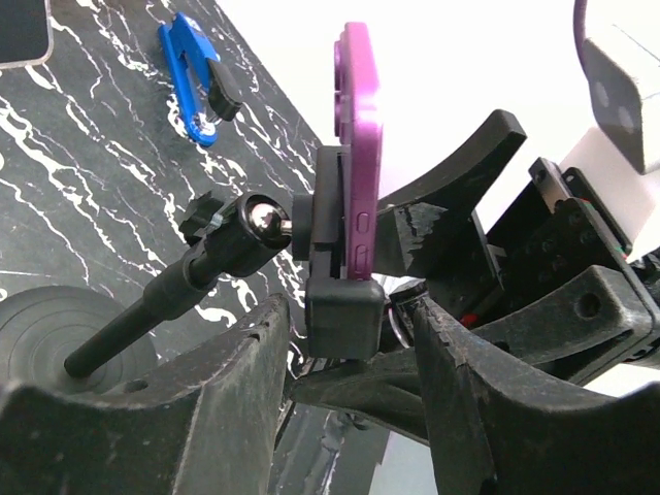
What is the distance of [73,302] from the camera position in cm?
28.9

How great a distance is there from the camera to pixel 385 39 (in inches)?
24.39

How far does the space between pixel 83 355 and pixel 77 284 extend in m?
0.078

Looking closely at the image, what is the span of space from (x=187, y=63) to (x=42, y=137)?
20.3cm

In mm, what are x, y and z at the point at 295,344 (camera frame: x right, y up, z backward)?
(-34, -98, -451)

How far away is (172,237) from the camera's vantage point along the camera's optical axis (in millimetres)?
395

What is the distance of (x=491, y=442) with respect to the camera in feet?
0.205

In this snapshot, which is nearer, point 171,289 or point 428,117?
point 171,289

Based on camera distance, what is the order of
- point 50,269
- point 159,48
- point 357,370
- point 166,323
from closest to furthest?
1. point 357,370
2. point 50,269
3. point 166,323
4. point 159,48

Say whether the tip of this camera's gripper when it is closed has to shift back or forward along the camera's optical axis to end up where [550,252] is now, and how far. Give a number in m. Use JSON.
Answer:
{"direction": "forward", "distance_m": 0.019}

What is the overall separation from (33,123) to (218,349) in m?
0.336

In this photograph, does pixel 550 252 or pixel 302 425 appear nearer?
pixel 550 252

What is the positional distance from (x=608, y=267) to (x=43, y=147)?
1.225ft

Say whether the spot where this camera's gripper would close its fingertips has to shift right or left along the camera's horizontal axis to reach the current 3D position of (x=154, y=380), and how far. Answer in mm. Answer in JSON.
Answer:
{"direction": "left", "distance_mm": 38}

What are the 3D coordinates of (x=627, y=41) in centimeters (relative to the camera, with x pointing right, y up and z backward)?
(9.7, 6.7, -13.8)

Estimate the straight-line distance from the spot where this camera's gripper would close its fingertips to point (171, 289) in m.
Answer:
0.084

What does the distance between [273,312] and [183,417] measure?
2.53 inches

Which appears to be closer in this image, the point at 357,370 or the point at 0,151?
the point at 357,370

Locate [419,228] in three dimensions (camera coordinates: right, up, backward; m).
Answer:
(0.045, 0.009, -0.221)

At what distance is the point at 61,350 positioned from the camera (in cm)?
27.0

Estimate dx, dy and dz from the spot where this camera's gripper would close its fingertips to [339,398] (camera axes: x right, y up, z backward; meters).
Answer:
(-0.003, -0.040, -0.024)

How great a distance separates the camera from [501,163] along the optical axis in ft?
0.646

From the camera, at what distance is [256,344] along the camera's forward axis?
10.1 centimetres

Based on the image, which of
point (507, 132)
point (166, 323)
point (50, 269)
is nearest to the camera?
point (507, 132)

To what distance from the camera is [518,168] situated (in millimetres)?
650

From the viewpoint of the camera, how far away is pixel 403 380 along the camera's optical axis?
0.537 ft

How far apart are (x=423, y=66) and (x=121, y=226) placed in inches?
18.13
